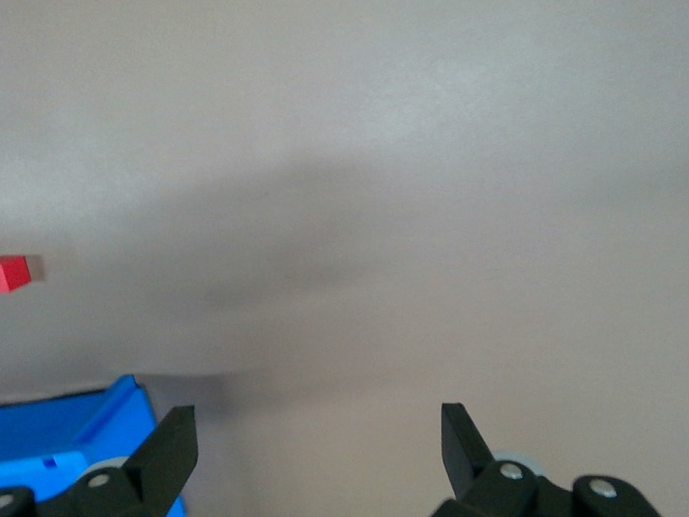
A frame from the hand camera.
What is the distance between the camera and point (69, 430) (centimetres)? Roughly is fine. ~46 centimetres.
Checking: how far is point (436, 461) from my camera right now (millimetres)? ~579 millimetres.
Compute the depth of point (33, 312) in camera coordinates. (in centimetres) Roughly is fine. ~53 centimetres.
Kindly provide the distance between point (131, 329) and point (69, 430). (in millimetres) ~131 millimetres.
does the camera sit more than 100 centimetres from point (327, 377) No.
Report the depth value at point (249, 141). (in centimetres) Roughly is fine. ~47 centimetres.
